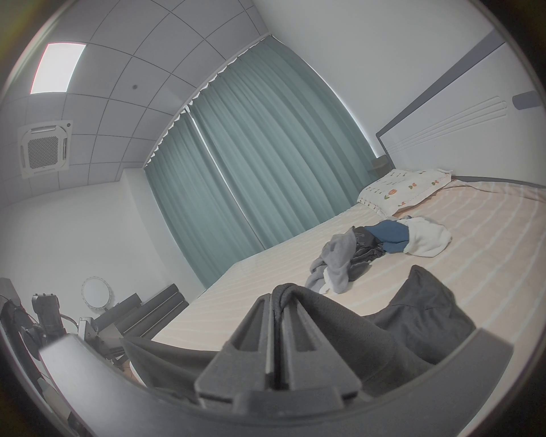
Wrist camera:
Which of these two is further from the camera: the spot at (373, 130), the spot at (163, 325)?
the spot at (163, 325)
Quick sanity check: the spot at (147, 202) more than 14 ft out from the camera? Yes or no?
no
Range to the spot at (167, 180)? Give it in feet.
~7 ft
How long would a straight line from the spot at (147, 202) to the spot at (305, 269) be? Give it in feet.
~10 ft
